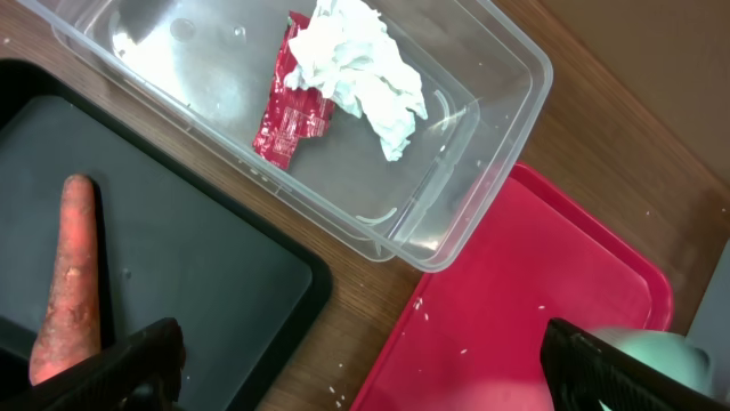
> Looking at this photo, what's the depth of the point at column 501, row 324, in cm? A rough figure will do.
Approximately 37 centimetres
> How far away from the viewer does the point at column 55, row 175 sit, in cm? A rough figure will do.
Approximately 27 centimetres
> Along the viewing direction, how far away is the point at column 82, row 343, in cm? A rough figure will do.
Approximately 24 centimetres
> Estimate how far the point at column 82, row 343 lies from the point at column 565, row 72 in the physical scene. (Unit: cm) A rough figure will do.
Approximately 50 centimetres
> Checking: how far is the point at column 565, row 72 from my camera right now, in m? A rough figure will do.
Approximately 0.41 metres
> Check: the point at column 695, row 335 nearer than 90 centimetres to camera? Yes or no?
Yes
